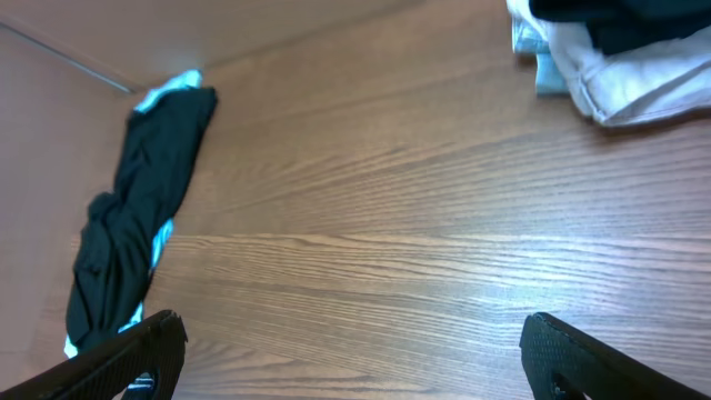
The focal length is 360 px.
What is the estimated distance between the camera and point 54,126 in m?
0.85

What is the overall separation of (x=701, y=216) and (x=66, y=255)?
112.1 centimetres

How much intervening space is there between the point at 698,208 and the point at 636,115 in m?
0.10

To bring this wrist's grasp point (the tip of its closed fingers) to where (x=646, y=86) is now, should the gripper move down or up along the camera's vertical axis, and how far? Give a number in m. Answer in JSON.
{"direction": "up", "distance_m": 0.129}

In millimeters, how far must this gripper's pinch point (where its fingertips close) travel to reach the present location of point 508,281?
325

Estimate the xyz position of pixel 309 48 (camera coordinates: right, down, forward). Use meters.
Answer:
(-0.077, -0.270, 0.648)

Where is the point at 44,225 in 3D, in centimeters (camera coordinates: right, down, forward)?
(-71.6, 6.2, 83.1)

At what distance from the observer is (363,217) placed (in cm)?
48.0

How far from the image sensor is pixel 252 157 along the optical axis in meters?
0.63

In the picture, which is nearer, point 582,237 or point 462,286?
point 582,237

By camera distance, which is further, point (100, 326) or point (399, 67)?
point (100, 326)

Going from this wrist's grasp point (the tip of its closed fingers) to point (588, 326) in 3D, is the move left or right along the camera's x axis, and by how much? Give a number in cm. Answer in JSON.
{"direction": "right", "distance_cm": 21.6}

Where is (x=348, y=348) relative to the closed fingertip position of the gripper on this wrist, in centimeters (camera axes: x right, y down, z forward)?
(-0.5, 14.5, 33.7)

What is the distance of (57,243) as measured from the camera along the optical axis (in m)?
0.85

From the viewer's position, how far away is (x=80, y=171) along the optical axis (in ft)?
2.94

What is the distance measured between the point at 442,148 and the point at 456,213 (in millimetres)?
89

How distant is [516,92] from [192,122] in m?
0.59

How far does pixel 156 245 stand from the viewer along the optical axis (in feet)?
2.17

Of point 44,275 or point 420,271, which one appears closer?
point 420,271

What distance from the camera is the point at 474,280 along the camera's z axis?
0.39 meters

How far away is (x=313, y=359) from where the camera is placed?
1.471 feet

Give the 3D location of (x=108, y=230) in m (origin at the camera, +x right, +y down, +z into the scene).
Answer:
(-0.488, 0.065, 0.715)

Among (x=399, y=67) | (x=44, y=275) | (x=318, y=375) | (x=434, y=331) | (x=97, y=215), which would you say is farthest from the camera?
(x=44, y=275)

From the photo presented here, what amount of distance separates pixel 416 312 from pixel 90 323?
623 mm

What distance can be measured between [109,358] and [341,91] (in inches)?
21.46

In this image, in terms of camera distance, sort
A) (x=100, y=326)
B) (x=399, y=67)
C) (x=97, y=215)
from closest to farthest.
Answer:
1. (x=399, y=67)
2. (x=100, y=326)
3. (x=97, y=215)

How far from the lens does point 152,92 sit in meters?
0.85
